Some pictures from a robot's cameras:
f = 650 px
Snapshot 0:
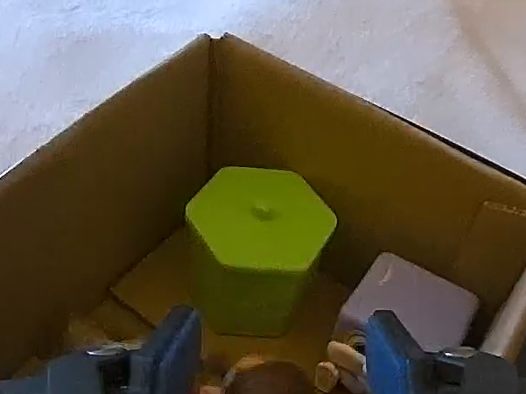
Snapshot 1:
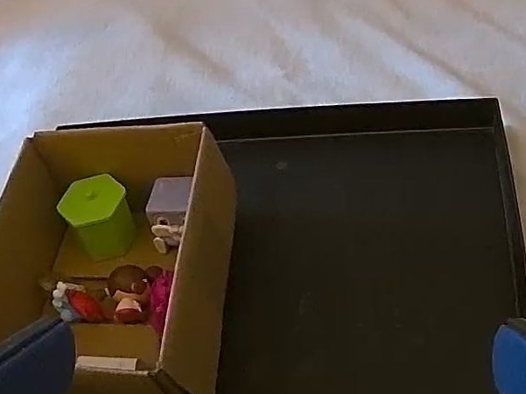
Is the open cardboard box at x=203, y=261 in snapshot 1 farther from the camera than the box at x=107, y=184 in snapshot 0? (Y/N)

Y

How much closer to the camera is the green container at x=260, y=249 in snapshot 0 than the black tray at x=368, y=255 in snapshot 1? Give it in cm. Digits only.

26.0

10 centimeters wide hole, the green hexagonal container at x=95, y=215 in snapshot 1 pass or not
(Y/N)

Y

